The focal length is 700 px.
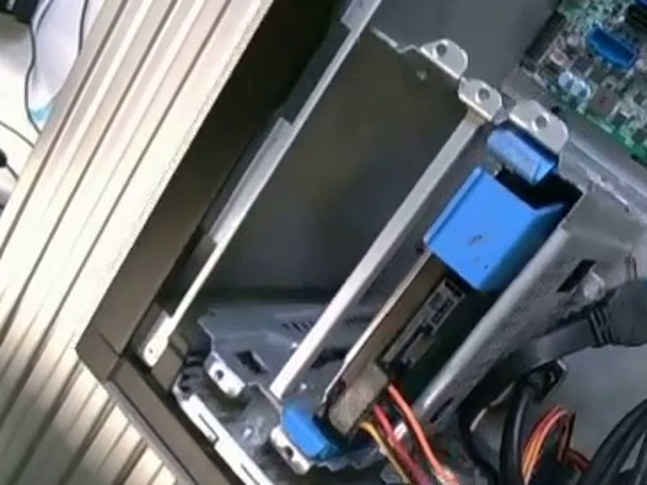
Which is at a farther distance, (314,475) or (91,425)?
(91,425)

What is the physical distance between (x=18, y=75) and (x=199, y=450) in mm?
603

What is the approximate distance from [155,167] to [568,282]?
310 mm

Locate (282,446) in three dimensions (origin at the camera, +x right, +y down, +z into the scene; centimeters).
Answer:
(-1.3, 6.6, 22.3)

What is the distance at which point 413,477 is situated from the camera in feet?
0.659

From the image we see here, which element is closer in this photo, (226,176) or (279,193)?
(226,176)

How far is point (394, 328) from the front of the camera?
20.9cm

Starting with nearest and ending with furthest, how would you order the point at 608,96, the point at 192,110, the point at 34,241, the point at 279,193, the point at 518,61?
the point at 279,193
the point at 608,96
the point at 518,61
the point at 192,110
the point at 34,241

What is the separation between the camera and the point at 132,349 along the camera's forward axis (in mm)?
244

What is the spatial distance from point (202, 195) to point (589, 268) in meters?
0.144

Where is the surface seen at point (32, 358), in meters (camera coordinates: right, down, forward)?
(-0.223, 0.090, 0.547)

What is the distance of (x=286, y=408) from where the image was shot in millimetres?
220

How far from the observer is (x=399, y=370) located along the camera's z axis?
0.684ft

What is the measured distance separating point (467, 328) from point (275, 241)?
0.329 feet

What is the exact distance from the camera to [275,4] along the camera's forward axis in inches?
8.35

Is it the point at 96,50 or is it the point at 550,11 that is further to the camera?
the point at 96,50

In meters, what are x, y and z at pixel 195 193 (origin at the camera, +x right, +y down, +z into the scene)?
(-0.040, -0.015, 0.227)

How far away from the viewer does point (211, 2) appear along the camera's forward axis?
46.1 cm

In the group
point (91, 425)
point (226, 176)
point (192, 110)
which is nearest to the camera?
point (226, 176)

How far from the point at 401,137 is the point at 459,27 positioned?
0.055m

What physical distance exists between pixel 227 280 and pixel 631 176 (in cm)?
18.7

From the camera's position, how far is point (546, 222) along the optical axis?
0.627 feet

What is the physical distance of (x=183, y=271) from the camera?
23.5 cm
